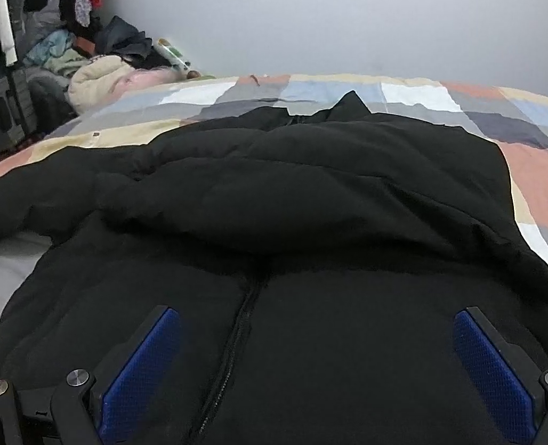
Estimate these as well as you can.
| line length pixel 467,270 to the black padded jacket located at 295,242 | 0.145 m |
| farther one between pixel 120,328 and pixel 41,210 | pixel 41,210 |
| the black padded jacket located at 295,242 distance from viewpoint | 0.255 m |
